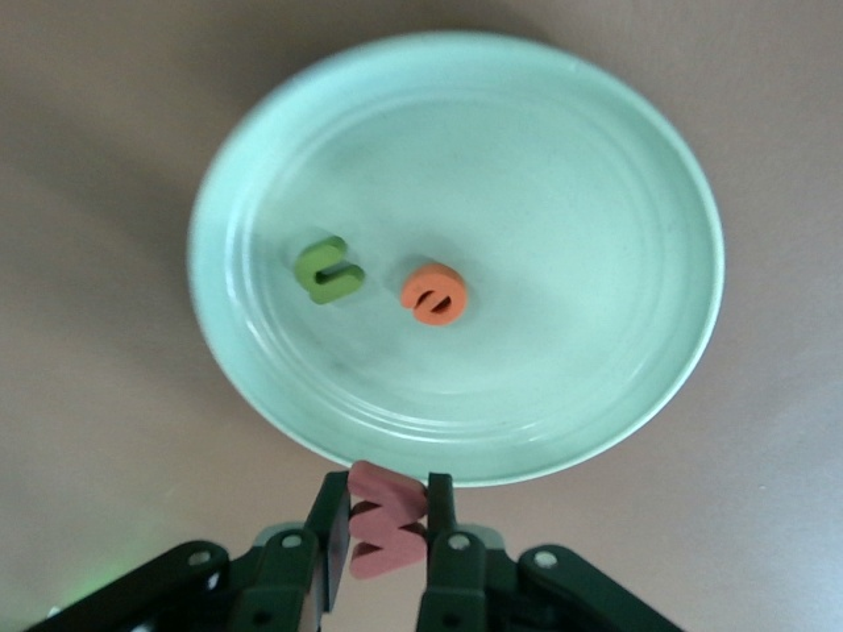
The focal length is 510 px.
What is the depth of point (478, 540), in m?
0.118
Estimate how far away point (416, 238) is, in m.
0.202
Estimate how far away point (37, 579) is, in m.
0.381
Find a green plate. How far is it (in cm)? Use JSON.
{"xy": [262, 145], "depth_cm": 16.8}
